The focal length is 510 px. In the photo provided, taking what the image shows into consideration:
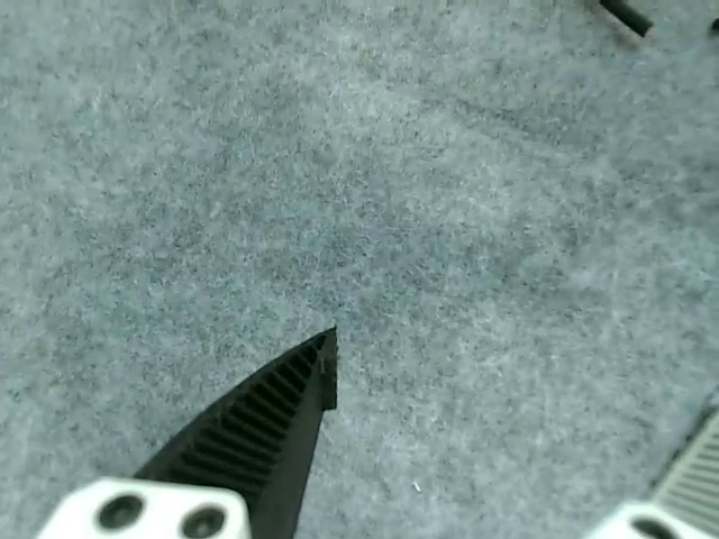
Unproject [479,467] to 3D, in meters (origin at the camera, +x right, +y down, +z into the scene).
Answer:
(0.035, 0.057, 0.147)

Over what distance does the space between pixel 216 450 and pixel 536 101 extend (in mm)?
139

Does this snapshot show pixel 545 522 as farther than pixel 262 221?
No

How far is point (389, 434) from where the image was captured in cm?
15.2

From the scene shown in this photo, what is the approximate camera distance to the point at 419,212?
0.532ft

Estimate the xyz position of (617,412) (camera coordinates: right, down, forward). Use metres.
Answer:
(0.073, 0.040, 0.144)

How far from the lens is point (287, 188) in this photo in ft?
0.559

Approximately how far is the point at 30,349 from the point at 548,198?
0.179m

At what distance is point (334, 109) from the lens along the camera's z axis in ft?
0.566

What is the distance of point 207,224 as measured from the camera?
173 mm

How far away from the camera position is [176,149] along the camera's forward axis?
7.04 inches

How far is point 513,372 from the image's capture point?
0.150 m

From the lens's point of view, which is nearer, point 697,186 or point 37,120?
point 697,186

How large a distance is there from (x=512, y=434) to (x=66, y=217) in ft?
0.544

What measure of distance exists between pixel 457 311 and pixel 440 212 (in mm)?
32

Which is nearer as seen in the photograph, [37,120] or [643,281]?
[643,281]

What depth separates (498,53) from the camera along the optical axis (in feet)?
0.548

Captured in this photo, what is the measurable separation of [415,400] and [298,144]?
9.2cm

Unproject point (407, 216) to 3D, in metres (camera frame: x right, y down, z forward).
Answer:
(0.016, -0.017, 0.163)

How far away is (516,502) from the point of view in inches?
5.65

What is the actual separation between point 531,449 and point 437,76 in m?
0.120
